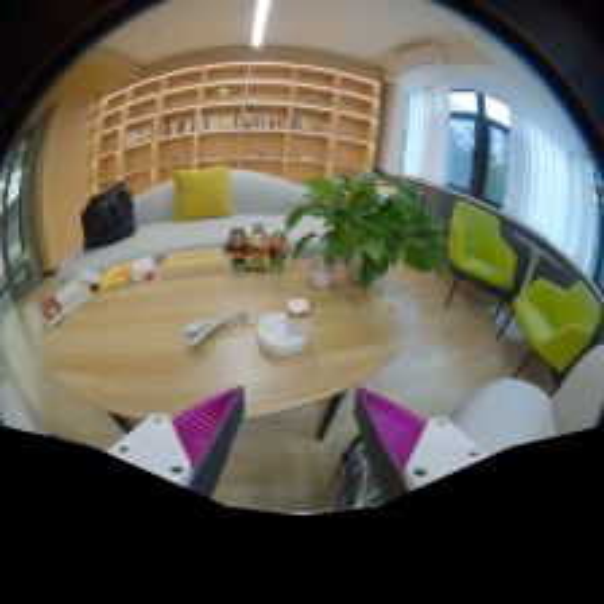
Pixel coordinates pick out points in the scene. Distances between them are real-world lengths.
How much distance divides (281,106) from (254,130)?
47.9 centimetres

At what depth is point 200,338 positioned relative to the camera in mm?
416

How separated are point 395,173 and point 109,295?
325.5cm

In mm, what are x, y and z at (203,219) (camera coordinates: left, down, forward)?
(636, -525, 1365)

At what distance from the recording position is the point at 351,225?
54.9 cm

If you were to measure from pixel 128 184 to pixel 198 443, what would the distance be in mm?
3540

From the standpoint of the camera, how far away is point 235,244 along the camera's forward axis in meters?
0.683

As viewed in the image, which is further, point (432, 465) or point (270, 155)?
point (270, 155)

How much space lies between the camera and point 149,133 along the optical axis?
1.909m

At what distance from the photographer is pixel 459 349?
46.17 inches

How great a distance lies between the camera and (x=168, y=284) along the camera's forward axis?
1.991ft

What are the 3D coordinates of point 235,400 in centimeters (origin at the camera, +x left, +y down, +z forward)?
(4.1, 6.1, 13.2)

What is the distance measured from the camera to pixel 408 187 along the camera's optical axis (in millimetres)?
467

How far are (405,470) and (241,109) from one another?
10.786ft

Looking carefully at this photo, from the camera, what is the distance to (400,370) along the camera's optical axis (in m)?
1.034

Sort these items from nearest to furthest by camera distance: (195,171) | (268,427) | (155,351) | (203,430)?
(203,430) → (155,351) → (268,427) → (195,171)

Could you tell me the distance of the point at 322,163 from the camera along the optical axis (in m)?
2.635

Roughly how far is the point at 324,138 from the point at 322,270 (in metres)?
2.808

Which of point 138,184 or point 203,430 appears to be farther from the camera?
point 138,184

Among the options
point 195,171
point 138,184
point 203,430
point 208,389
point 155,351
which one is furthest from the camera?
point 138,184

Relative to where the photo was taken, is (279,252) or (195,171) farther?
(195,171)

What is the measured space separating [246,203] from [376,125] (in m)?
2.315

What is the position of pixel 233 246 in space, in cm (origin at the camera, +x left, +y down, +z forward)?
(21.1, -16.6, 68.7)
